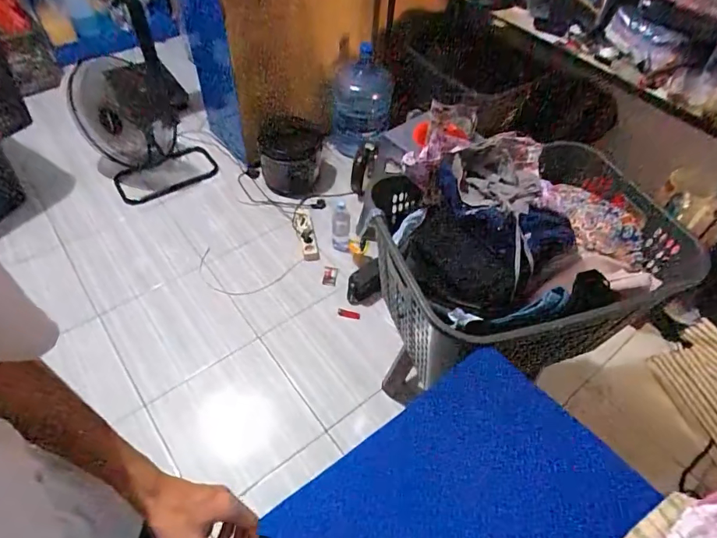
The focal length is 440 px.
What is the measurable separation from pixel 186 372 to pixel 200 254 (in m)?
0.499

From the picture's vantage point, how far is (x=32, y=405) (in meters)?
0.399

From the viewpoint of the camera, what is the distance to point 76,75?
198.4 centimetres

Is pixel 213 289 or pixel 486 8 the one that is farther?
pixel 213 289

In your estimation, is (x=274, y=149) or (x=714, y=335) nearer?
(x=714, y=335)

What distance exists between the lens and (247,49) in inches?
67.14

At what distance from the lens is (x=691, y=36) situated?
45.84 inches

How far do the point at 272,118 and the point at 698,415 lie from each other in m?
2.028

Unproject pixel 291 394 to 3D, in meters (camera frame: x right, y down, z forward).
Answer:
(-0.222, 0.411, 1.457)

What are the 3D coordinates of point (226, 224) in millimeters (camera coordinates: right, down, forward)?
(-544, -181, 1824)

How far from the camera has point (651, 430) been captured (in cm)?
152.4

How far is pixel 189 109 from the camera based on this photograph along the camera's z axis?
7.040ft

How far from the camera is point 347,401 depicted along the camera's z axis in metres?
1.449

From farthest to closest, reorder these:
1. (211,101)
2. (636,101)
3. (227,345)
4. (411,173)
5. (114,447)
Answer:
(211,101), (227,345), (636,101), (411,173), (114,447)

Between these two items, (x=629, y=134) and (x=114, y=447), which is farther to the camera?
(x=629, y=134)

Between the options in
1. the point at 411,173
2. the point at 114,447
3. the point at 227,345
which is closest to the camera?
the point at 114,447

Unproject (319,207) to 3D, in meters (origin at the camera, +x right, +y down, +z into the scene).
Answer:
(-0.166, -0.263, 1.903)

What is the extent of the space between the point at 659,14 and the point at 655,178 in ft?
1.641

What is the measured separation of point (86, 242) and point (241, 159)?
0.839 metres

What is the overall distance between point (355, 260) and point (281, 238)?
1.023ft

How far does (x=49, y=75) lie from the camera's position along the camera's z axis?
211.1cm

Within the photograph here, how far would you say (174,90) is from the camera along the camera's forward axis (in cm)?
219.6

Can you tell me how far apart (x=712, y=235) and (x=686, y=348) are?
42.4 cm
